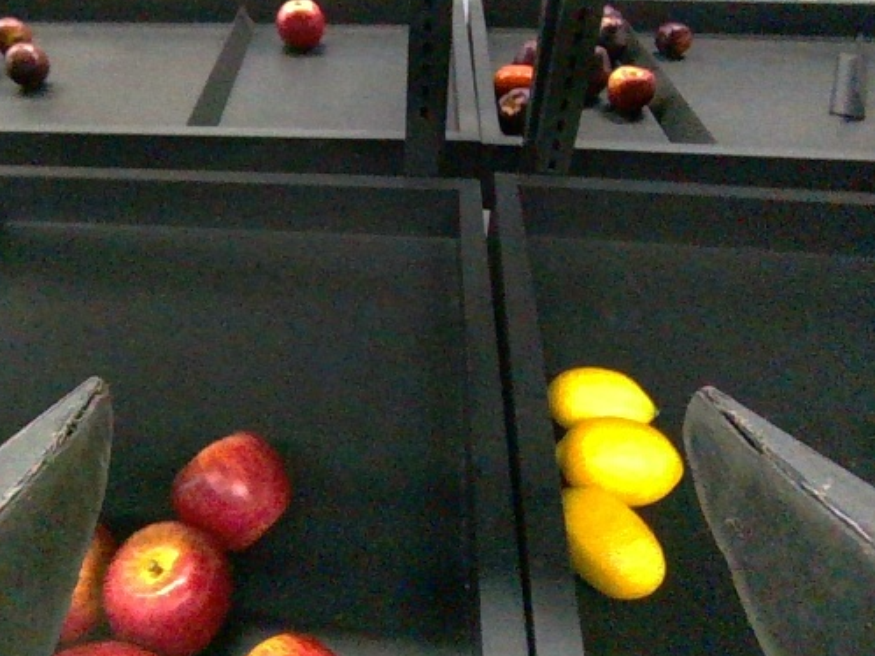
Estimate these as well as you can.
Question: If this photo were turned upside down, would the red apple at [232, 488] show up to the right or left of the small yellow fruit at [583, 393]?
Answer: Right

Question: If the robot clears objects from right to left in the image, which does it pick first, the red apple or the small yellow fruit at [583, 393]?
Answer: The small yellow fruit

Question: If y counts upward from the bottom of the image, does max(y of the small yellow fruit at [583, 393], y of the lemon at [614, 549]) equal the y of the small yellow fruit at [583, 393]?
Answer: Yes

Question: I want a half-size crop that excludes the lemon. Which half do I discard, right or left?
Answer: Right

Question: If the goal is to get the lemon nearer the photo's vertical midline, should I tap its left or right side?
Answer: Right

